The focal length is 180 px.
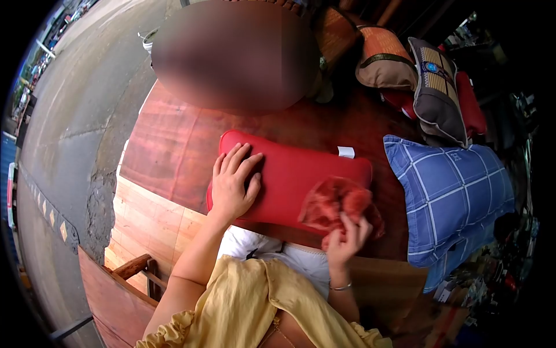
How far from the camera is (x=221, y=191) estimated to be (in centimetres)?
32.0

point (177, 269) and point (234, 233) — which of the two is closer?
point (177, 269)

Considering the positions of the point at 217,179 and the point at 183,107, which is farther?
the point at 183,107

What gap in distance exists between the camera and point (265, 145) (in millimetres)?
364

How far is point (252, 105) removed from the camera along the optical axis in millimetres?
467

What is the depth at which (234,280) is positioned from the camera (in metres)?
0.27

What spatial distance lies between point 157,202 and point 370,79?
1.07 metres

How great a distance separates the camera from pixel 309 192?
33.6cm

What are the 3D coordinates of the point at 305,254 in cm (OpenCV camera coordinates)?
(9.2, 22.4, 46.6)

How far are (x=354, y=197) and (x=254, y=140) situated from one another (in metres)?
0.23

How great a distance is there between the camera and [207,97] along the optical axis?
1.550ft

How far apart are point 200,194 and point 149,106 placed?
14.07 inches

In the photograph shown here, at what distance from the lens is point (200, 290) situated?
0.28m

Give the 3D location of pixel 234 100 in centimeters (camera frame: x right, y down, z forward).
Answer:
(-11.0, -21.5, 47.0)

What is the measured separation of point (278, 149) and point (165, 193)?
342 millimetres

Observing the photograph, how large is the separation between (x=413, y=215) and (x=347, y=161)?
0.847 feet

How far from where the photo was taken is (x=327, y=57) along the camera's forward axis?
35.8cm

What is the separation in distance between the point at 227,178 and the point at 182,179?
0.711ft

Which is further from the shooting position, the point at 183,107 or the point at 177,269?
the point at 183,107

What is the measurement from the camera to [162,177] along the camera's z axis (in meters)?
0.44

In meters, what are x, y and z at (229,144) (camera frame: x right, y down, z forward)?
(-0.092, -0.066, 0.368)
